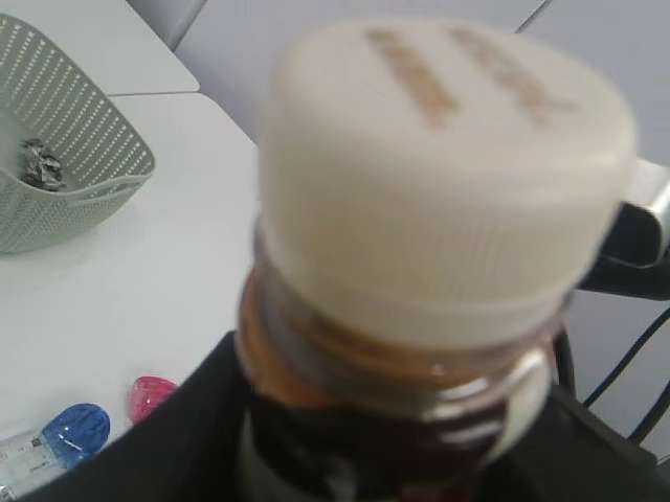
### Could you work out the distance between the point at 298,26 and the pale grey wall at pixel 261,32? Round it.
6 cm.

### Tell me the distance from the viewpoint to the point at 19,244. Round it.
41 cm.

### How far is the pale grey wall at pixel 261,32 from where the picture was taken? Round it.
80 cm.

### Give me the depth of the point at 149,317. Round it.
47 cm.

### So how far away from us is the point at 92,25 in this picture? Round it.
73 cm.

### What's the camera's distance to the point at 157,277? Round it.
51 cm.

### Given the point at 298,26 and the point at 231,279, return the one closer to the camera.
The point at 231,279.

